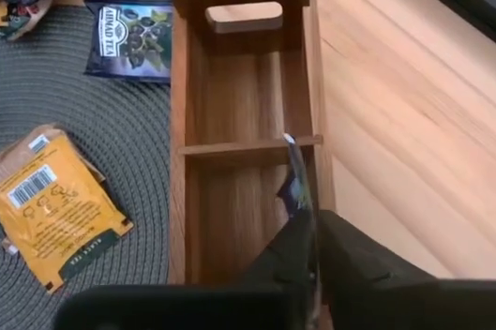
Treated as a south-up map, would the dark packet at 132,46 lie to the north of the yellow tea packet at 59,217?
=> No
Treated as a south-up map, would the dark packet at 132,46 lie to the south of the yellow tea packet at 59,217?
=> Yes
If this picture were projected onto a screen, which side would the yellow tea packet at 59,217 be on for the audience in front: left or right?
=> Left
Should the camera pan left to bring the yellow tea packet at 59,217 to the centre of the shot?
=> Yes
